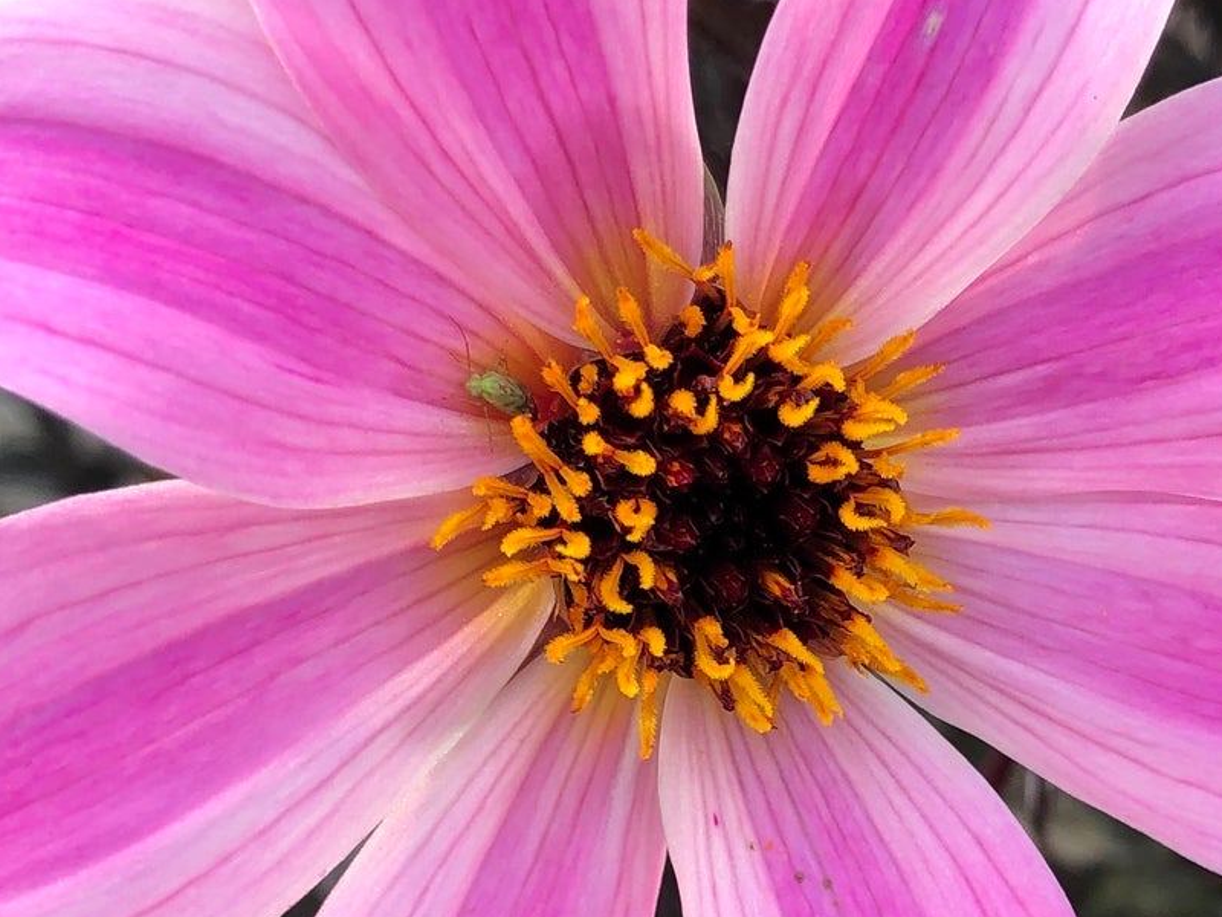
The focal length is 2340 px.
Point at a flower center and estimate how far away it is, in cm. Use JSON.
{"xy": [711, 500], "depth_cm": 13.1}
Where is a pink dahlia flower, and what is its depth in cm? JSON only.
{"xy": [620, 447], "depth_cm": 12.9}
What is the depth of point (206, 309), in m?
0.112
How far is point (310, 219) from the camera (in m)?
0.116
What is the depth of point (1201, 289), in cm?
12.2
